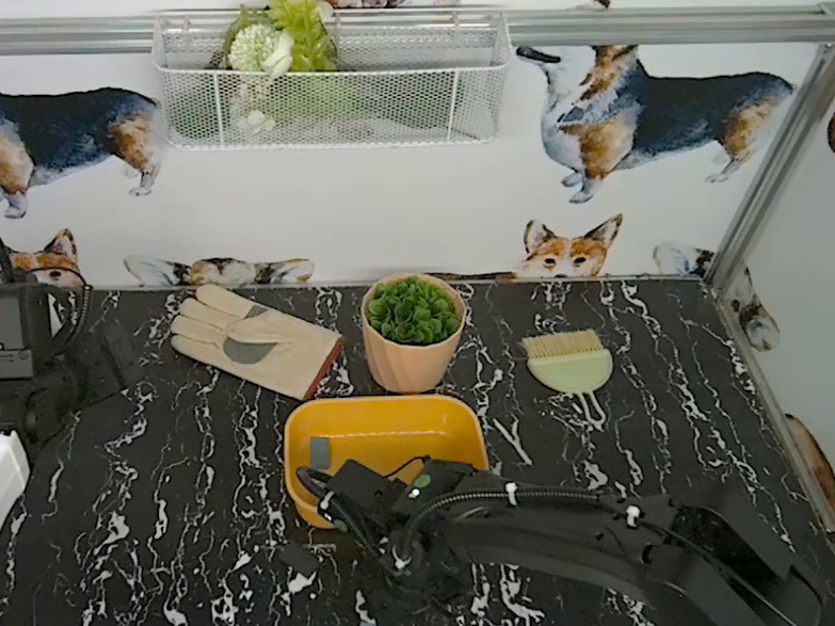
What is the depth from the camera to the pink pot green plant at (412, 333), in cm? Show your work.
Actual size ≈ 12.8 cm
Edge pixels: (363, 333), (460, 333)
Size in the image = 460 − 363 = 97 px
Focal length ≈ 800 px
Distance = focal length × actual size ÷ size in the image = 800 × 12.8 ÷ 97 = 105.6 cm
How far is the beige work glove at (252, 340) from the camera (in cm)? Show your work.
Actual size ≈ 24.4 cm
Edge pixels: (179, 310), (325, 371)
Size in the image = √((325 − 179)² + (371 − 310)²) = 158 px
Distance = focal length × actual size ÷ size in the image = 800 × 24.4 ÷ 158 = 123.5 cm
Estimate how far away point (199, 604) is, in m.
0.916
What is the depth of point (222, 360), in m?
1.140
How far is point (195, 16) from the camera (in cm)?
92.6
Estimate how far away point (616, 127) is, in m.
1.085
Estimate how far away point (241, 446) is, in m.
1.062
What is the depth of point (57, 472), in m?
1.034
